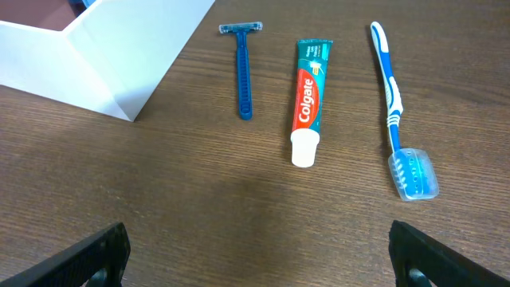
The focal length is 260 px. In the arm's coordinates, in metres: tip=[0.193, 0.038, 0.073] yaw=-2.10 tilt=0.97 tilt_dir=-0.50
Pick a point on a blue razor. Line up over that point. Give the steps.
Blue razor: at (241, 28)
Where the gripper would land: (259, 263)
Gap right in the image ≈ -0.016 m
Gap up in the image ≈ 0.230 m
Image right, in the arm's axes = (cos(yaw), sin(yaw)) = (cos(-2.10), sin(-2.10)) = (-0.505, -0.863)
Image up, in the arm's axes = (-sin(yaw), cos(yaw)) = (0.863, -0.505)
Move = gap right * image right + gap up * image up = -0.016 * (-0.505, -0.863) + 0.230 * (0.863, -0.505) = (0.207, -0.102) m
Target = tip + move = (0.193, 0.038) + (0.207, -0.102) = (0.400, -0.064) m
Length of the move = sqrt(0.207^2 + (-0.102)^2) = 0.231 m
Lined up to begin with (within 0.02 m)? 0.231 >= 0.02, so no
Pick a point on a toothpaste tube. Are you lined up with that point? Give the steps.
Toothpaste tube: at (314, 48)
Where the gripper would land: (259, 263)
Gap right in the image ≈ 0.056 m
Gap up in the image ≈ 0.188 m
Image right, in the arm's axes = (cos(yaw), sin(yaw)) = (cos(-2.10), sin(-2.10)) = (-0.505, -0.863)
Image up, in the arm's axes = (-sin(yaw), cos(yaw)) = (0.863, -0.505)
Move = gap right * image right + gap up * image up = 0.056 * (-0.505, -0.863) + 0.188 * (0.863, -0.505) = (0.134, -0.143) m
Target = tip + move = (0.193, 0.038) + (0.134, -0.143) = (0.327, -0.105) m
Length of the move = sqrt(0.134^2 + (-0.143)^2) = 0.196 m
Lined up (within 0.02 m)? 0.196 >= 0.02, so no
